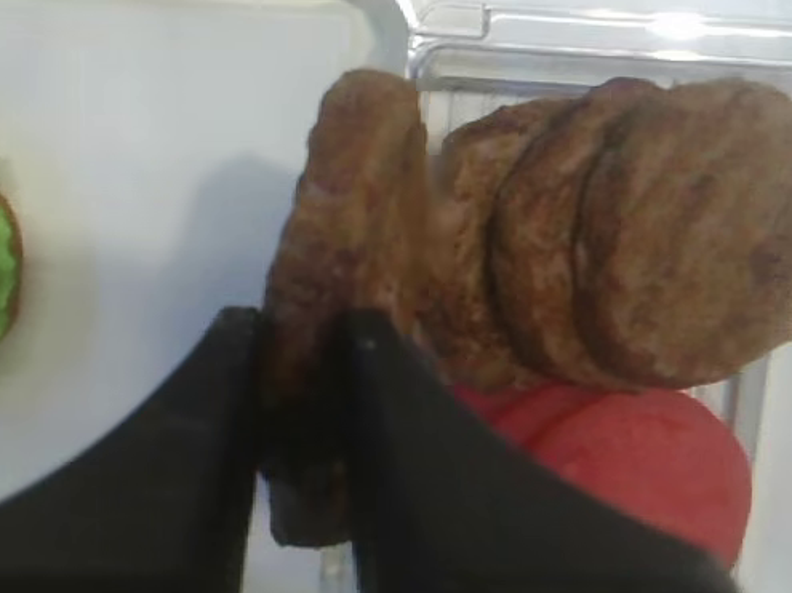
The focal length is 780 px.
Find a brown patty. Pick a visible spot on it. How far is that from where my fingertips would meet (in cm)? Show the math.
Where the fingertips would meet: at (303, 423), depth ≈ 11.9 cm
Brown patty: at (693, 251), depth ≈ 22.2 cm
Forward = object depth − fingertip depth = 22.2 − 11.9 = 10.3 cm
Right of the fingertips ≈ 11.0 cm
Down from the fingertips ≈ -2.1 cm
Total distance = √(forward² + right² + down²) = √(10.3² + 11.0² + (-2.1)²) = 15.2 cm
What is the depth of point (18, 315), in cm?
29.1
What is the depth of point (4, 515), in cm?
6.3
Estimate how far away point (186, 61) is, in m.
0.28
